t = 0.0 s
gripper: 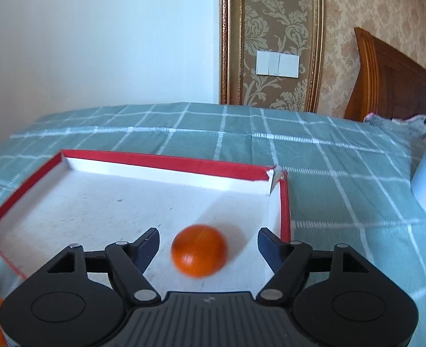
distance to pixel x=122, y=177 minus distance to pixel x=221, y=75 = -41.0 cm
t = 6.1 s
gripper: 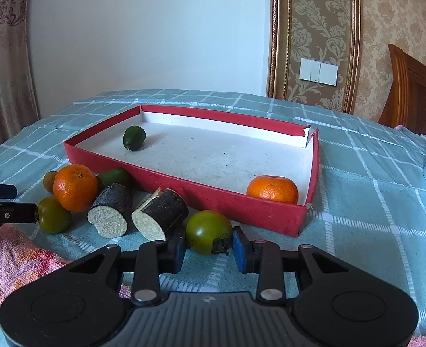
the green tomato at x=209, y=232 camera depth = 12.5 cm
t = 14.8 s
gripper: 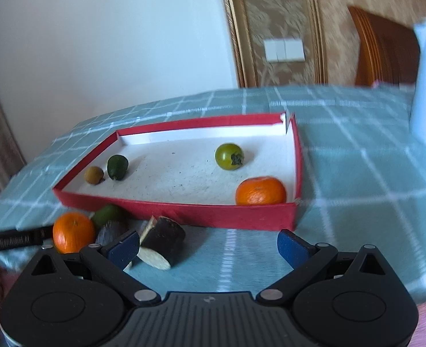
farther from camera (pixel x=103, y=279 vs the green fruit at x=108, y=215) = The green fruit at x=108, y=215
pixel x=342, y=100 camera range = 42.5 cm
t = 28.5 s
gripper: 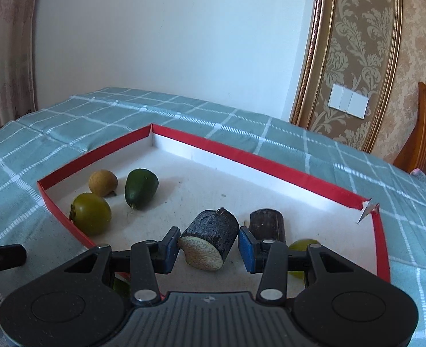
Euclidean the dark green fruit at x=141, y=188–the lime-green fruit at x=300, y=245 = 14.5 cm
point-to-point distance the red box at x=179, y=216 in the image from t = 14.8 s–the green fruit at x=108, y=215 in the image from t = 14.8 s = 7.3 cm
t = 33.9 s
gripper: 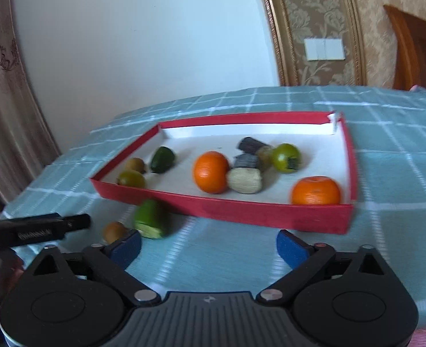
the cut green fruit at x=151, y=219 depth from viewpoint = 18.5 cm
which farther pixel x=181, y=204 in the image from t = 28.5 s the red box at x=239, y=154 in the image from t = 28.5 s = The red box at x=239, y=154 in the image from t = 28.5 s
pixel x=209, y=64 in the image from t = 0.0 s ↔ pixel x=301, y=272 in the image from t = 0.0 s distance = 80.3 cm
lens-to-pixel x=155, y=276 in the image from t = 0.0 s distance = 16.0 cm
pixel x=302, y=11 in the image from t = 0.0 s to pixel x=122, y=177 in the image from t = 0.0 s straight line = 81.1 cm
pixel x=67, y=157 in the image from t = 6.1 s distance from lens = 28.7 cm
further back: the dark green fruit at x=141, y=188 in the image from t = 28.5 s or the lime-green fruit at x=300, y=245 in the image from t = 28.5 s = The dark green fruit
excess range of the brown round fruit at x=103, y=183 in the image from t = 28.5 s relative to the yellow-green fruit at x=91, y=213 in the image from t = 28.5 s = 4.4 cm
